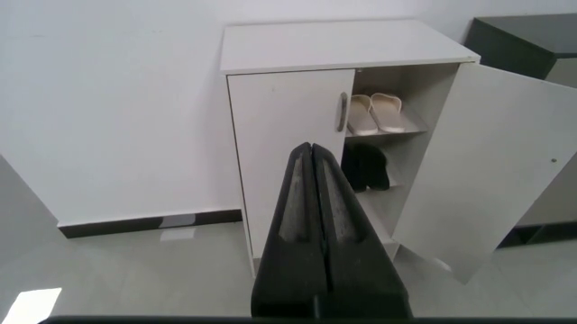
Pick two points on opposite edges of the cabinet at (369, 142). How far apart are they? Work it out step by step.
Physical span: about 69.7 cm
Edges: (234, 129), (564, 163)
Span in the image = sqrt((564 - 234)^2 + (163 - 129)^2) = 332 px
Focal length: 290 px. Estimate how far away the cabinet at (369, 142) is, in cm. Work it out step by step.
Distance from the camera = focal length * physical span / span in the image = 290 * 69.7 / 332 = 60.9 cm
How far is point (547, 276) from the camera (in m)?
1.105
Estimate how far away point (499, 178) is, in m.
0.693
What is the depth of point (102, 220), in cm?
116.6
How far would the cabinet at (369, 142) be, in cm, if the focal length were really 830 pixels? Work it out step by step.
Distance from the camera = focal length * physical span / span in the image = 830 * 69.7 / 332 = 174.2 cm
